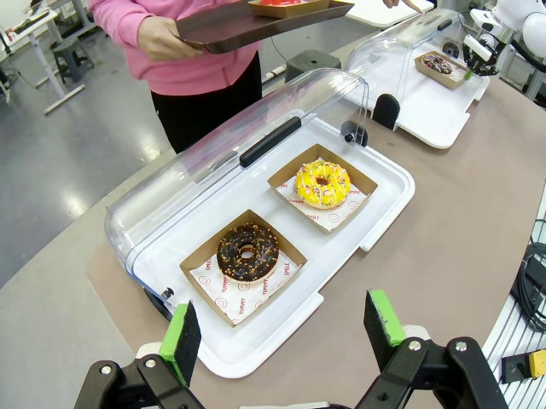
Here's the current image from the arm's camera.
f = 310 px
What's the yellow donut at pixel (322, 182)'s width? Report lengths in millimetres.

94 mm

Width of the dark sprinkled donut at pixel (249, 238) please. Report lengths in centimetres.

9.2 cm

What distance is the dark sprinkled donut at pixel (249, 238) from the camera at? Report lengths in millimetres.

463 mm

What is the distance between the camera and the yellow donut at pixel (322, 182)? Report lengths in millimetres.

520 mm

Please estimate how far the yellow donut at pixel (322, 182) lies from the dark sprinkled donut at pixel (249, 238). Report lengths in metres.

0.160 m

